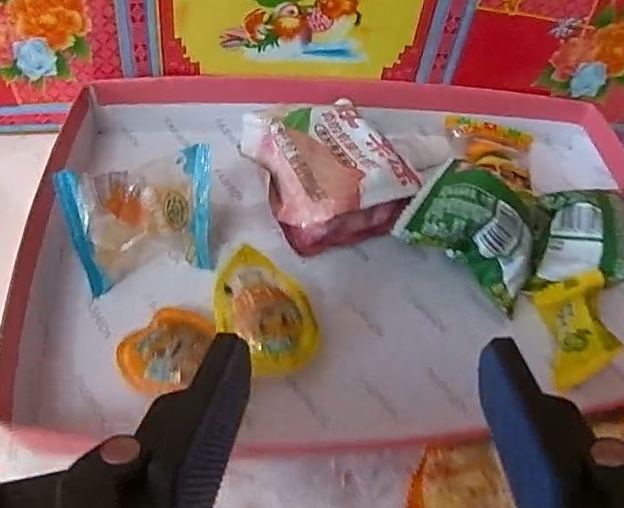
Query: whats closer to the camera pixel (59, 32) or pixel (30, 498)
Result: pixel (30, 498)
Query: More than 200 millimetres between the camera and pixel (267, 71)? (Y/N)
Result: Y
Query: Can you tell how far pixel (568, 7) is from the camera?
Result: 222 millimetres
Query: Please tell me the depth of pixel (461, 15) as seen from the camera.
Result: 227 millimetres
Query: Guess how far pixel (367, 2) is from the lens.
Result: 221 millimetres
